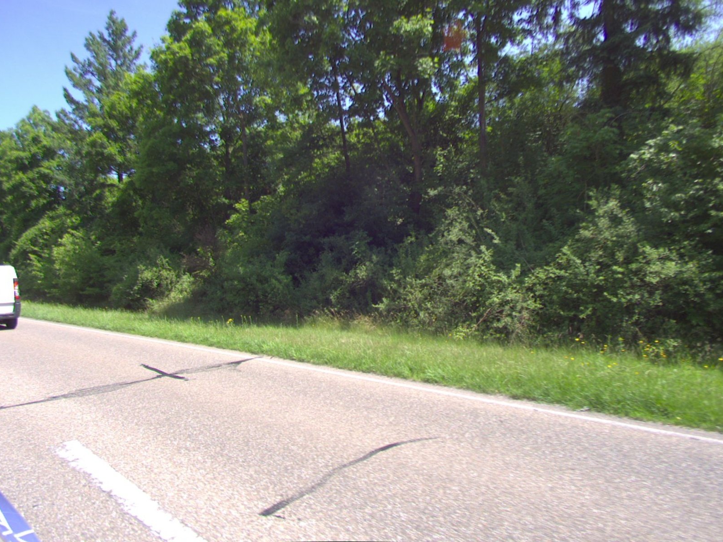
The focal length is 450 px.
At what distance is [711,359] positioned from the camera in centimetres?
730

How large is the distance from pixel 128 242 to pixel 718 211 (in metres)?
27.5

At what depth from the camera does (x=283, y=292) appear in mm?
13959

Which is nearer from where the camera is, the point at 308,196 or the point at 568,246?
the point at 568,246

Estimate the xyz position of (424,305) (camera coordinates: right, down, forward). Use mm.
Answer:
(1600, 836, 11498)

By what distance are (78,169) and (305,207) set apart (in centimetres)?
2470

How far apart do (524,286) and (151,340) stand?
337 inches

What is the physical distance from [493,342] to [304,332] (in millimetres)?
4519

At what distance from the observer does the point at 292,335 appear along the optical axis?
10242 mm

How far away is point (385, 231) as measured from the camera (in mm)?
15056

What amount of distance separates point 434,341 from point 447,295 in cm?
243

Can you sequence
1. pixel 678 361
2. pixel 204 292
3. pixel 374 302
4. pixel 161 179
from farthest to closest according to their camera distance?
1. pixel 161 179
2. pixel 204 292
3. pixel 374 302
4. pixel 678 361

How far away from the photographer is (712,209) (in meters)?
7.62

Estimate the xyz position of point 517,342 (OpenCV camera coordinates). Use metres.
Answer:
(3.09, 1.38, 9.10)

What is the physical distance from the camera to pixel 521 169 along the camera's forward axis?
43.0 feet

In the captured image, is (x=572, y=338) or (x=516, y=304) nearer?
(x=572, y=338)

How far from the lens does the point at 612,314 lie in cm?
865

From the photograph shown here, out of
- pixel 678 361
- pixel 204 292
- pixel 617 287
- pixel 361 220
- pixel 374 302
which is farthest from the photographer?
pixel 204 292

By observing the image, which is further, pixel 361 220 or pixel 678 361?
pixel 361 220

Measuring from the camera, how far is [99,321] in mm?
13498

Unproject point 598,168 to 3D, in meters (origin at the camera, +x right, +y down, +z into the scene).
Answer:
(5.85, -2.46, 11.38)

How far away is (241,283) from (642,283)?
10.8 metres

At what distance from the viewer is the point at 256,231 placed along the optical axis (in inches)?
743
